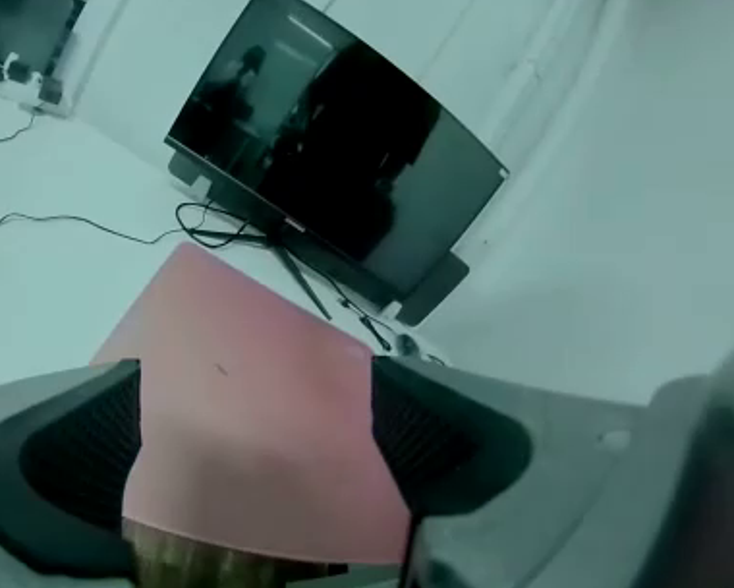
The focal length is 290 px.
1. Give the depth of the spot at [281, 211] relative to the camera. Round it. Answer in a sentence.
Looking through the camera, the spot at [281, 211] is about 53 centimeters away.
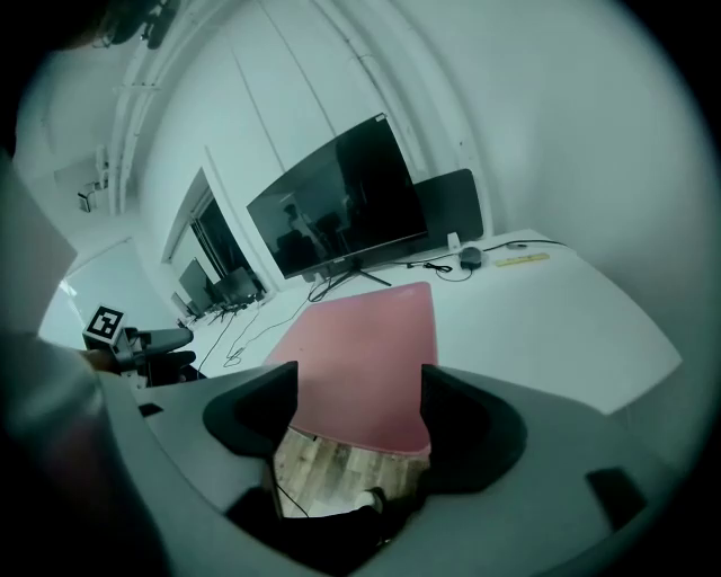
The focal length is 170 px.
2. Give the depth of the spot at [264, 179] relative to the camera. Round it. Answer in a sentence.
Looking through the camera, the spot at [264, 179] is about 76 centimeters away.
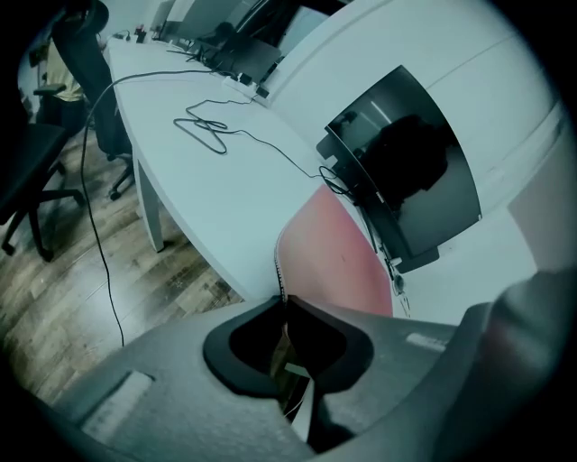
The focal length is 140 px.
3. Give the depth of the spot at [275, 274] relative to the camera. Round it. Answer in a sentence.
Looking through the camera, the spot at [275, 274] is about 14 centimeters away.
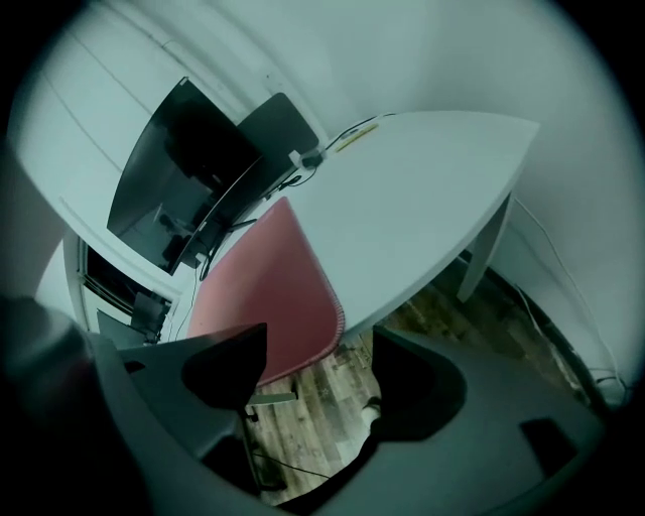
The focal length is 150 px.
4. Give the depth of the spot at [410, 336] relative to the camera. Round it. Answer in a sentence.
Looking through the camera, the spot at [410, 336] is about 6 centimeters away.
